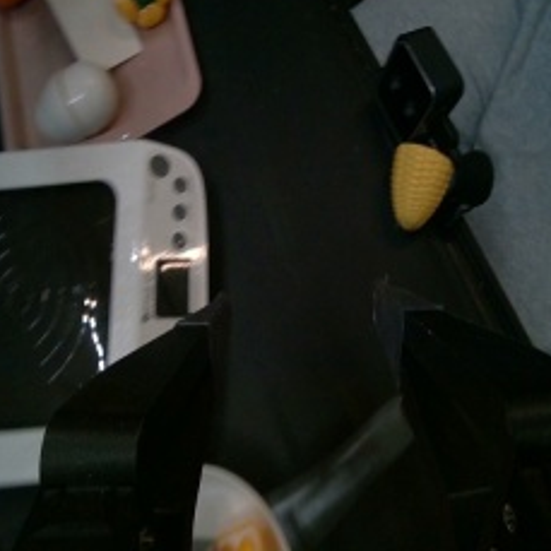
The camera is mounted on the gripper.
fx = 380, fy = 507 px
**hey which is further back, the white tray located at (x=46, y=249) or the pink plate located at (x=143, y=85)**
the pink plate

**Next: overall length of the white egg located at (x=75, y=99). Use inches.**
2.4 in

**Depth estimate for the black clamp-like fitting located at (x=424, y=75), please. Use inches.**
9.5 in

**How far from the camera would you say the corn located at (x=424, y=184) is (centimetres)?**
24.1 cm

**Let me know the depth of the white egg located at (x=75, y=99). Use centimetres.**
26.6 cm

